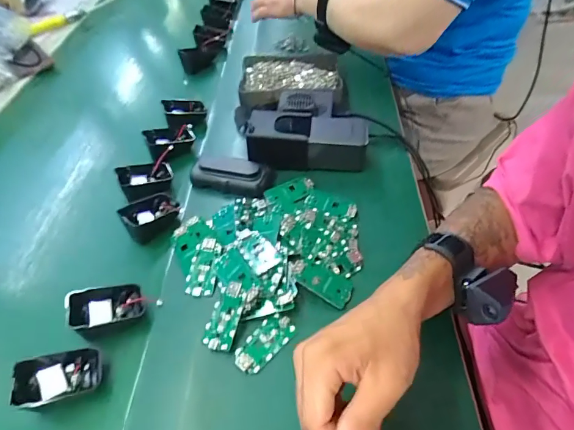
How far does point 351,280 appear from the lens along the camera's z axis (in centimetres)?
41.3

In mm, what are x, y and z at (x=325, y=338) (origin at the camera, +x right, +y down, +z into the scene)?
(26, 82, 262)

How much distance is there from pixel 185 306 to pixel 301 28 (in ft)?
1.934

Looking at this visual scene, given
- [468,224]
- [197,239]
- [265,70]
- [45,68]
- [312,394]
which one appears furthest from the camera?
[45,68]

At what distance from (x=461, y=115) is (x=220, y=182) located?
54.9 centimetres

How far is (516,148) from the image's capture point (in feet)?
1.290

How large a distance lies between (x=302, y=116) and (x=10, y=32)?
1.960 feet

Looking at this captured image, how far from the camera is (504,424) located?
0.377m

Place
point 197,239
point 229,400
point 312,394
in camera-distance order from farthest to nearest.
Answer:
point 197,239 > point 229,400 > point 312,394

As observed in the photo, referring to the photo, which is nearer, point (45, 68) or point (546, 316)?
point (546, 316)

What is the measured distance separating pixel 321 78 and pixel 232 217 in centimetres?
30.7

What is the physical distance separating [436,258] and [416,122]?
0.532m

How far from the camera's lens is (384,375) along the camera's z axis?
0.823 ft

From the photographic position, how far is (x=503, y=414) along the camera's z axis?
14.97 inches

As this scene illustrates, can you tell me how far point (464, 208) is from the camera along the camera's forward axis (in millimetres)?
406

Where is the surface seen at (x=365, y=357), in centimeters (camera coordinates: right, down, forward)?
(5.1, 9.2, 25.3)

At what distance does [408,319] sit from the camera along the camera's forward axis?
275 mm

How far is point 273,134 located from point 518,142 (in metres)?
0.270

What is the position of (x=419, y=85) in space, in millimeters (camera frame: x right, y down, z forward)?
(258, -251, 760)

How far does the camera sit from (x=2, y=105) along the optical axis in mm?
793

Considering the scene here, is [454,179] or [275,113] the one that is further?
[454,179]

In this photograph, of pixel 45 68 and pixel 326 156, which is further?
pixel 45 68

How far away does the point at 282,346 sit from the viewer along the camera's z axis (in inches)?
14.56
